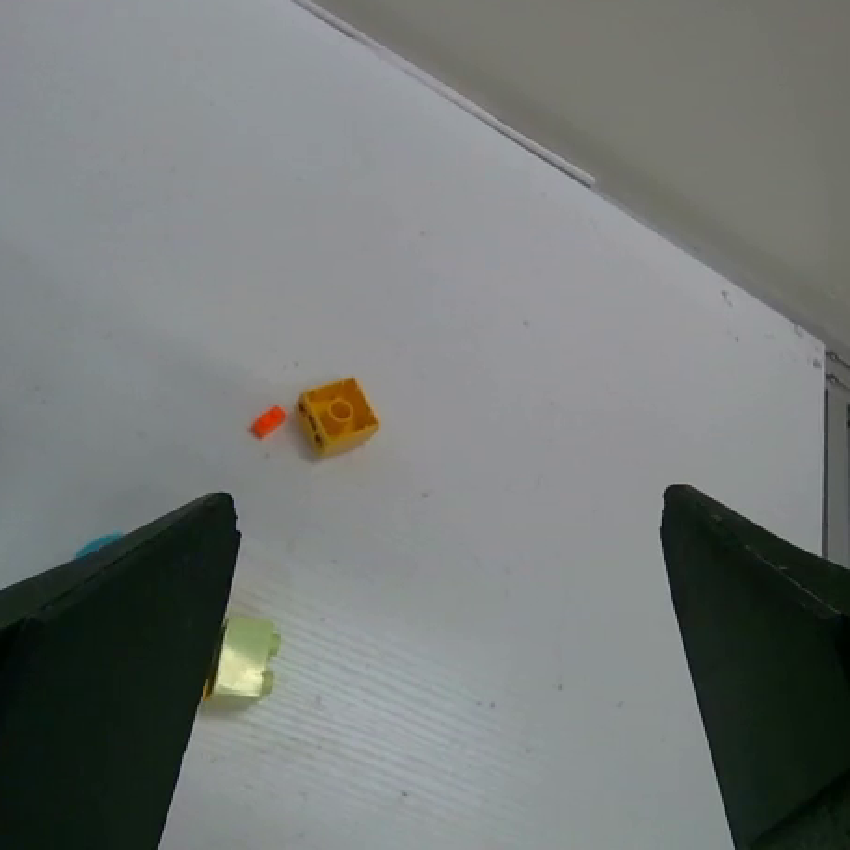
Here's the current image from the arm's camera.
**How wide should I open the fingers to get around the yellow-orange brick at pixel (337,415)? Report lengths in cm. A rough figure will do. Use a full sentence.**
To grasp the yellow-orange brick at pixel (337,415), the gripper must open about 4 cm.

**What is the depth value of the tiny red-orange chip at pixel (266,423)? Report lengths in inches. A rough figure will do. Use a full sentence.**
From where the picture was taken, the tiny red-orange chip at pixel (266,423) is about 15 in away.

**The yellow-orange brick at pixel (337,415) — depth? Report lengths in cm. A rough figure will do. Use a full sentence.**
Looking through the camera, the yellow-orange brick at pixel (337,415) is about 39 cm away.

